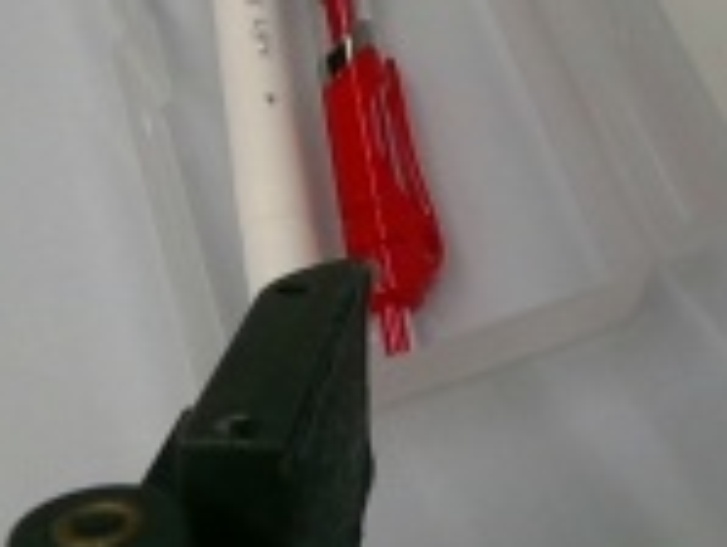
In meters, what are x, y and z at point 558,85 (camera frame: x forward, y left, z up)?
(0.196, -0.037, 0.035)

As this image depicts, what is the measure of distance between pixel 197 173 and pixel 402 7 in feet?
0.170

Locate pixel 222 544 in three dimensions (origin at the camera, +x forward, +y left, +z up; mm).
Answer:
(74, 10, -19)

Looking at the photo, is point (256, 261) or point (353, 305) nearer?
point (353, 305)

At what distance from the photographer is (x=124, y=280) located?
19.3 cm

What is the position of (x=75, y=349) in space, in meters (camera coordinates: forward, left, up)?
(0.189, 0.049, -0.013)

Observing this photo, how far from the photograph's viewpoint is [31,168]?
0.205m

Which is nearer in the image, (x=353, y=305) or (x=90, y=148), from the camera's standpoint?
(x=353, y=305)

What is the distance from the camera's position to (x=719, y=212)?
7.14 inches

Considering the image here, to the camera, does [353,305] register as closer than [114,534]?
No

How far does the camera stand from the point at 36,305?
0.194 m

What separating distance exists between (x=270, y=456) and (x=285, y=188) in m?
0.116

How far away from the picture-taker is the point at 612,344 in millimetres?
175

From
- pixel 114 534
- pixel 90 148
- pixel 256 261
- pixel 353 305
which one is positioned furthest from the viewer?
pixel 90 148

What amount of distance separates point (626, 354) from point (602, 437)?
0.049 feet

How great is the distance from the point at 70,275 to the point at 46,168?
24mm

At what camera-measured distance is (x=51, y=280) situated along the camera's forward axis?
195 mm

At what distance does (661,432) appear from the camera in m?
0.168

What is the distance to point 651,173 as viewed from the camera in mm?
187

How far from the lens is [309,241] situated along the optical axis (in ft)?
0.602

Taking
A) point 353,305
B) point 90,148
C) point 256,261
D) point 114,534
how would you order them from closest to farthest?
point 114,534 → point 353,305 → point 256,261 → point 90,148

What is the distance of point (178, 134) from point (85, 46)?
30mm
